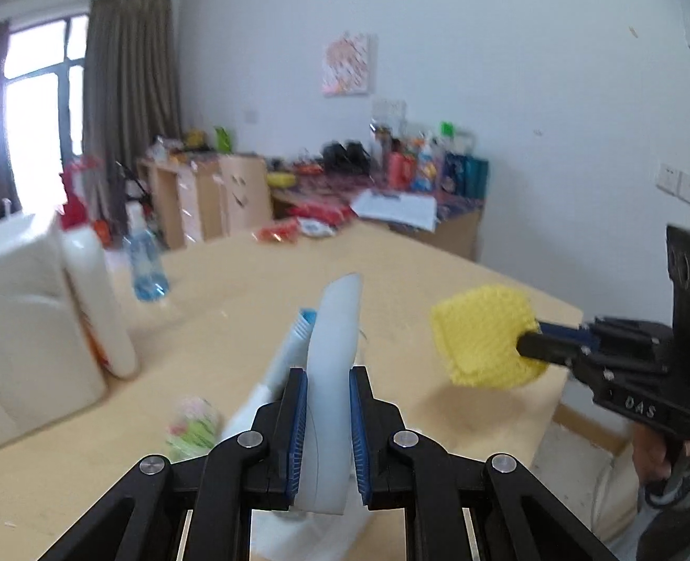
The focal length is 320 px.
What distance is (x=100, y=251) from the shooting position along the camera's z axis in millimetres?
210

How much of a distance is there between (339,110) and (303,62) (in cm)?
40.4

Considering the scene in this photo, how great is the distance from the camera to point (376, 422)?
89mm

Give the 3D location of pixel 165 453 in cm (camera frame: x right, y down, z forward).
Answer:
(-13.0, 12.6, 18.5)

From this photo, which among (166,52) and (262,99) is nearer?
(262,99)

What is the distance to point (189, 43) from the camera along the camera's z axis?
7.538 ft

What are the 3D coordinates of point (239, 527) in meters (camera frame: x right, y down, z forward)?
(-0.021, 0.050, 0.049)

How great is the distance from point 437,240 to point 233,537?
81.7cm

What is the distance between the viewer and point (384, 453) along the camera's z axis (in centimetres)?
7.7

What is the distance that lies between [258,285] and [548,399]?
14.55 inches

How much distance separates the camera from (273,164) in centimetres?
130.3

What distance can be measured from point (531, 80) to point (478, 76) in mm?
198

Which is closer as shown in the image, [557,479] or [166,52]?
[557,479]

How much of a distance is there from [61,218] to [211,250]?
34.3cm

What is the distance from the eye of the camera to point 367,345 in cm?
32.3

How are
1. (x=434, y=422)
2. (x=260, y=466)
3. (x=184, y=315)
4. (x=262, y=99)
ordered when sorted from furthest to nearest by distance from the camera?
(x=262, y=99) > (x=184, y=315) > (x=434, y=422) > (x=260, y=466)

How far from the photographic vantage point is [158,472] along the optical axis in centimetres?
6.0

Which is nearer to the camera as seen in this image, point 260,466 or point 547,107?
point 260,466

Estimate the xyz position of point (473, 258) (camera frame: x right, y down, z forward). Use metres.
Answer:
(0.485, -0.084, 1.155)

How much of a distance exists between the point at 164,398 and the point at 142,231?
0.214 metres

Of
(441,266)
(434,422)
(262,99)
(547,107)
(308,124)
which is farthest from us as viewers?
(262,99)

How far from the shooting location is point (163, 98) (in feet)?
8.655

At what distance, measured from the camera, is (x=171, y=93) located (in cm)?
267.1
